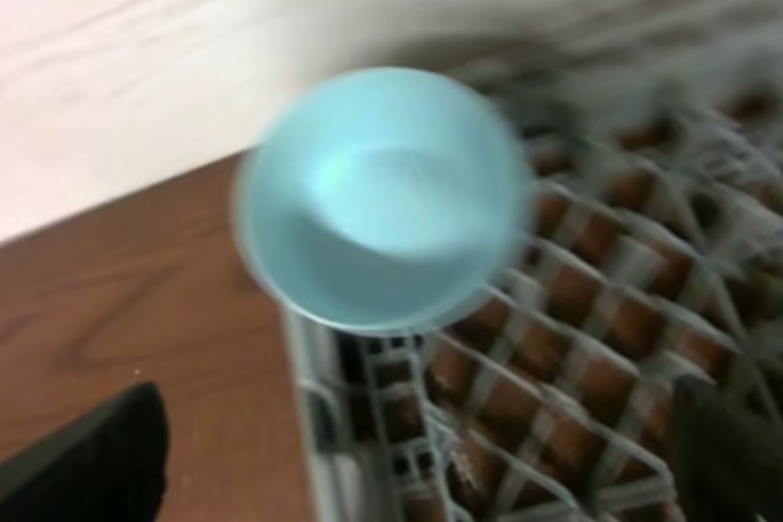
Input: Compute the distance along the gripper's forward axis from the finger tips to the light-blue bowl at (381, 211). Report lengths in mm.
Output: 192 mm
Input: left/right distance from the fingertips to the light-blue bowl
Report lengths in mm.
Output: 12 mm left
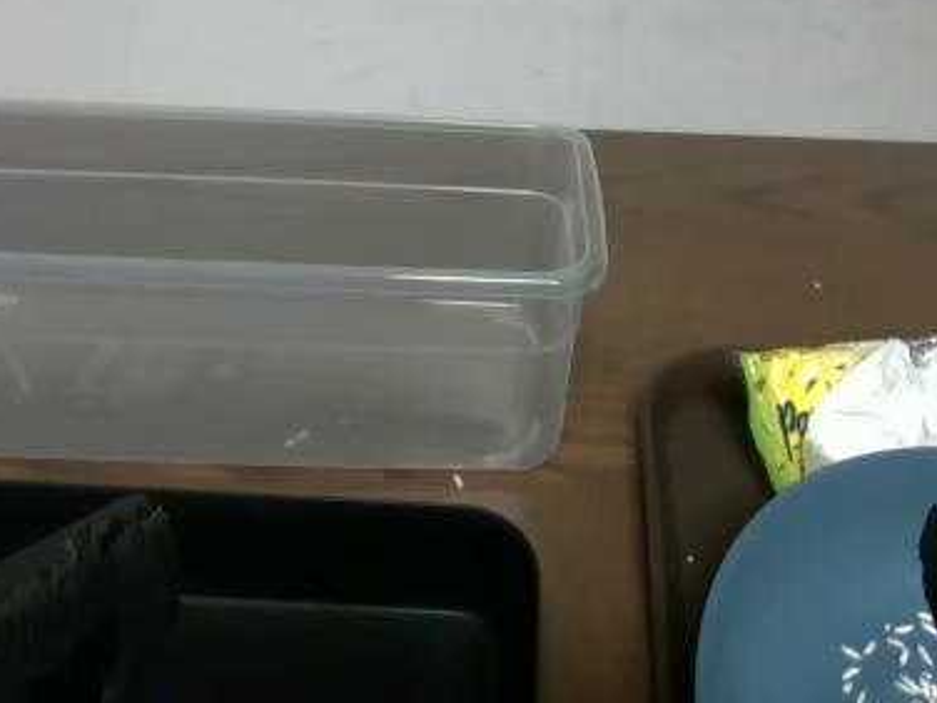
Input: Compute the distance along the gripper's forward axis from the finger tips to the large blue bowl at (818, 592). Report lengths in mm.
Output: 113 mm
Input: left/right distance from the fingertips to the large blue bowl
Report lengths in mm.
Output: 86 mm right
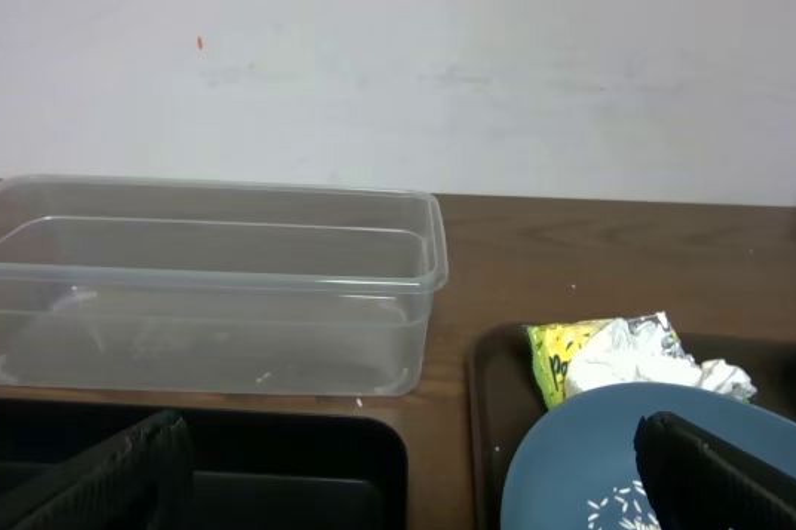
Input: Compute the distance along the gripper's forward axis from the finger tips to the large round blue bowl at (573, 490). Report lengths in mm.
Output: 106 mm
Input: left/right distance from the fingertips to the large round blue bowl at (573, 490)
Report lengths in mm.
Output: 86 mm right
